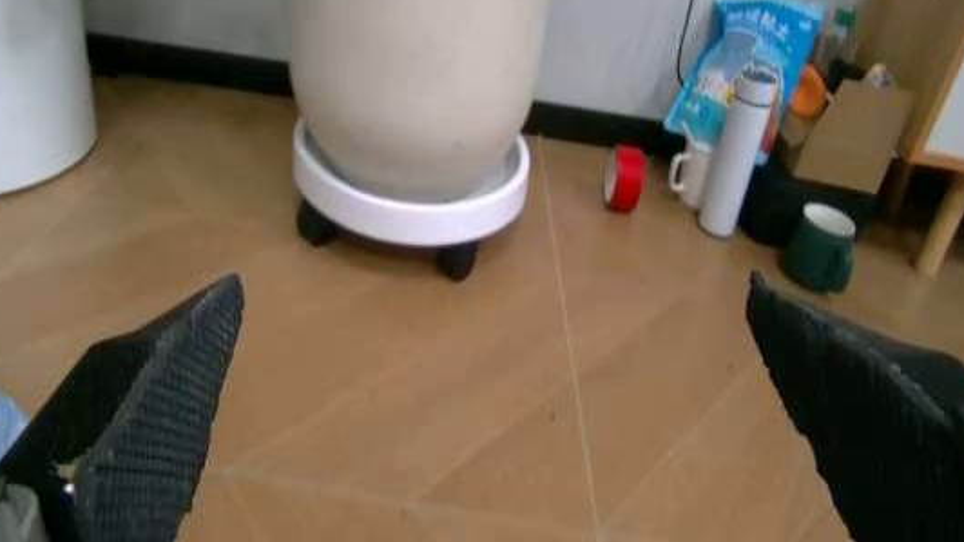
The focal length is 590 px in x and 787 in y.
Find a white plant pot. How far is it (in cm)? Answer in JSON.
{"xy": [419, 9], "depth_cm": 72.2}
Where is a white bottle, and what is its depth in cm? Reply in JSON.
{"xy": [734, 151], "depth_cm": 103.4}
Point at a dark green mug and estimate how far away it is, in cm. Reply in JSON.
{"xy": [819, 245], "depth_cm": 96.7}
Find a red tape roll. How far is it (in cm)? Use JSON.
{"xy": [626, 178], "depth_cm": 107.4}
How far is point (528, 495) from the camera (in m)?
0.663
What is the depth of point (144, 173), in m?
1.051
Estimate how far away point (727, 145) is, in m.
1.044
